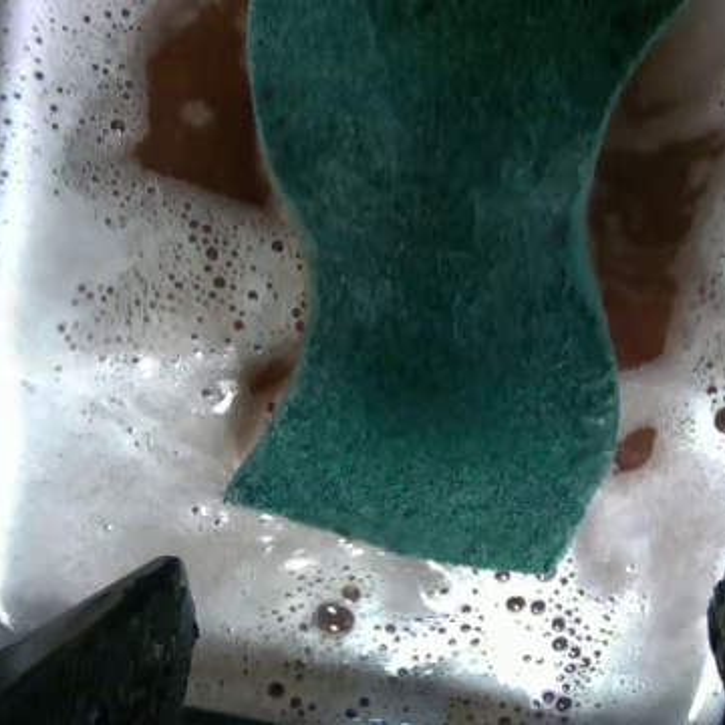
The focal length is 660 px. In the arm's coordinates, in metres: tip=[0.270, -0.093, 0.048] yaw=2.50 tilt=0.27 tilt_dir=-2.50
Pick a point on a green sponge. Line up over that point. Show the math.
Green sponge: at (433, 452)
Where the gripper would land: (438, 516)
Offset right in the picture ≈ -0.001 m
Offset up in the picture ≈ 0.013 m
Picture right, in the arm's axes = (cos(yaw), sin(yaw)) = (cos(2.50), sin(2.50)) = (-0.801, 0.598)
Picture up, in the arm's axes = (-sin(yaw), cos(yaw)) = (-0.598, -0.801)
Move = offset right × picture right + offset up × picture up = -0.001 × (-0.801, 0.598) + 0.013 × (-0.598, -0.801) = (-0.007, -0.011) m
Goal = tip + move = (0.270, -0.093) + (-0.007, -0.011) = (0.263, -0.104) m
Distance to move = √((-0.007)² + (-0.011)²) = 0.013 m
Lined up before moving (within 0.02 m)? 0.013 < 0.02, so yes
